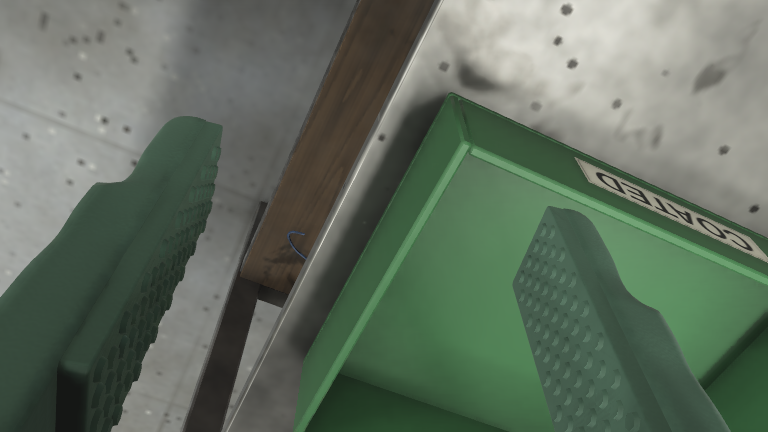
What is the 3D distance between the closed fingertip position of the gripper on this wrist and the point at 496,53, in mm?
133

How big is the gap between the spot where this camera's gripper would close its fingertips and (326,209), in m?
0.841

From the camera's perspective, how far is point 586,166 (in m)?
0.260

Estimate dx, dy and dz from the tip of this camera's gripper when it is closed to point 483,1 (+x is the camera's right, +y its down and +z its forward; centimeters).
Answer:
(3.9, -7.6, 10.0)

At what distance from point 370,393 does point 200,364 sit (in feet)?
4.051

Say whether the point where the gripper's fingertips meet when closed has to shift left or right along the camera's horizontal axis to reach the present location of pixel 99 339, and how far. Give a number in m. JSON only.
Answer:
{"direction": "left", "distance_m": 0.031}

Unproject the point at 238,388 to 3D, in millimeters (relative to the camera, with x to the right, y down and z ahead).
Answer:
(-336, 398, 1511)

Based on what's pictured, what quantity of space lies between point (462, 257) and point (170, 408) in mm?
1423

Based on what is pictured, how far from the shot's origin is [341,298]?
30.6 centimetres

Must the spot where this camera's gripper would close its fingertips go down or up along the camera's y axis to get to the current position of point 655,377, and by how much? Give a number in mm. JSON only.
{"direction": "down", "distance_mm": 28}

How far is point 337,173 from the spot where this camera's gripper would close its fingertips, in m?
0.811

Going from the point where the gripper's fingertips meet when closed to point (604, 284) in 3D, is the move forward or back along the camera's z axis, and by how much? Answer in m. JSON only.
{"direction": "back", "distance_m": 0.030}

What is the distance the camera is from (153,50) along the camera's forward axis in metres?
1.113

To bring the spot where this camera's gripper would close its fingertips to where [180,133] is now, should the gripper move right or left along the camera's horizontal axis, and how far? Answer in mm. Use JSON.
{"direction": "left", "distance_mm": 36}

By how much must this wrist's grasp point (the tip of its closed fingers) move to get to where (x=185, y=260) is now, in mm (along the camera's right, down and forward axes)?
(-34, 12, -29)

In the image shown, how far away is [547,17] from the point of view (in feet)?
0.818

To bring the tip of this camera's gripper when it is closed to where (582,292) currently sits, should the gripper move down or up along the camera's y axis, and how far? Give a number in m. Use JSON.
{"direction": "down", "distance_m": 0.018}

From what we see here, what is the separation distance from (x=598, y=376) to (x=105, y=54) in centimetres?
117.4

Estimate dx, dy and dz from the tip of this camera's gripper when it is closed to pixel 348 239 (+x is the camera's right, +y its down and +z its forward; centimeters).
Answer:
(-1.5, 1.5, 15.4)

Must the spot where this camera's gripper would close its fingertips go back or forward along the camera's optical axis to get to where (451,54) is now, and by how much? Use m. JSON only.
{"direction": "forward", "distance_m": 0.110}
